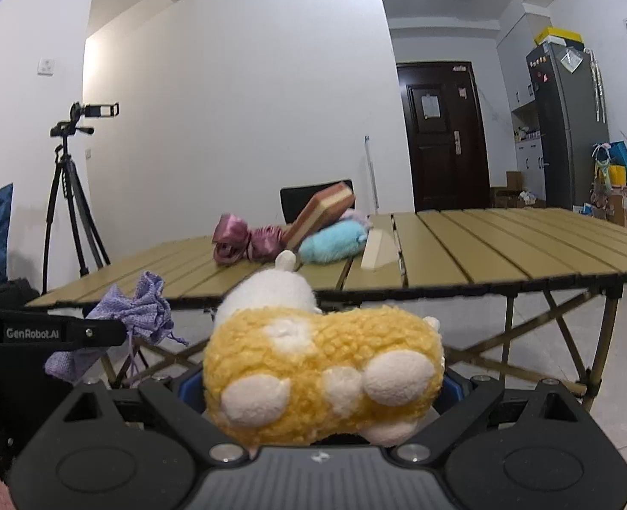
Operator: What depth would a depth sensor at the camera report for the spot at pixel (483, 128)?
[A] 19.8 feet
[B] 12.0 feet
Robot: [B] 12.0 feet
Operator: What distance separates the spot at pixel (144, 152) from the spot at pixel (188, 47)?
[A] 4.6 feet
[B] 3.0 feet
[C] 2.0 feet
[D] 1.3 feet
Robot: [B] 3.0 feet
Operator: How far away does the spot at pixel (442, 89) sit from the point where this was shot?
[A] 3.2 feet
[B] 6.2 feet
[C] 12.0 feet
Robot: [C] 12.0 feet
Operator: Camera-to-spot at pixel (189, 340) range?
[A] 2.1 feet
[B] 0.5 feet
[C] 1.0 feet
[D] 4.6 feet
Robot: [D] 4.6 feet
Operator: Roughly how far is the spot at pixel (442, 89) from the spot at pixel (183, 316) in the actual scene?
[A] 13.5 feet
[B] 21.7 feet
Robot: [A] 13.5 feet
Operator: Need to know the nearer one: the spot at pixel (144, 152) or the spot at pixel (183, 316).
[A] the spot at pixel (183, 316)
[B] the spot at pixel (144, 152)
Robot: [A] the spot at pixel (183, 316)
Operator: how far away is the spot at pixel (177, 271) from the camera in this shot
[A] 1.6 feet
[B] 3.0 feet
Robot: [A] 1.6 feet
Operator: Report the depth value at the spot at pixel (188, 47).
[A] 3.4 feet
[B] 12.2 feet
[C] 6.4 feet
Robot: [C] 6.4 feet
